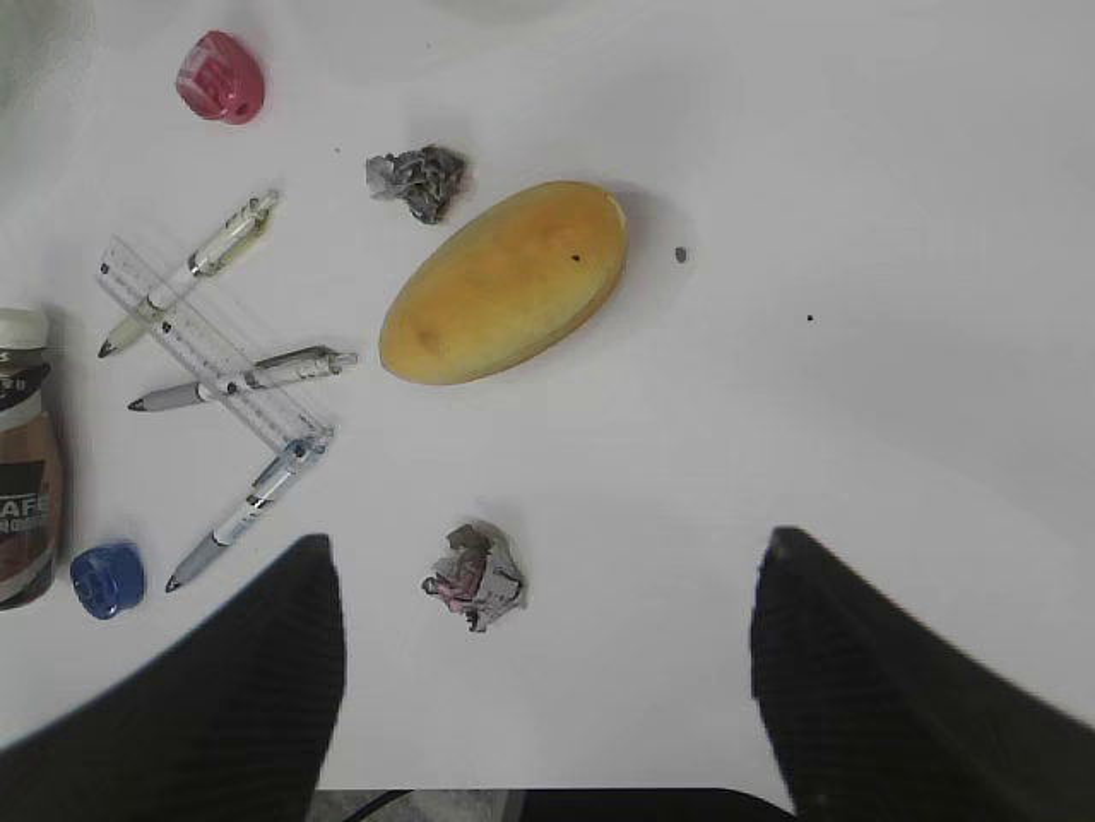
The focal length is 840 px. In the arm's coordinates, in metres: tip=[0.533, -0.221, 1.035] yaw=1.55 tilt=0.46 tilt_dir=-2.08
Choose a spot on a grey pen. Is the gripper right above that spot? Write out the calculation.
Grey pen: pixel (310, 363)
Where the gripper would land: (770, 321)
Gap right in the image ≈ -0.220 m
Gap up in the image ≈ -0.034 m
Image right, in the arm's axes = (cos(yaw), sin(yaw)) = (cos(1.55), sin(1.55)) = (0.021, 1.000)
Image up, in the arm's axes = (-sin(yaw), cos(yaw)) = (-1.000, 0.021)
Move = gap right · image right + gap up · image up = -0.220 · (0.021, 1.000) + (-0.034) · (-1.000, 0.021) = (0.029, -0.221) m
New position = tip + move = (0.533, -0.221) + (0.029, -0.221) = (0.562, -0.442) m
Distance to move = √(0.029² + (-0.221)²) = 0.223 m
Lined up (within 0.02 m)? 0.223 ≥ 0.02, so no
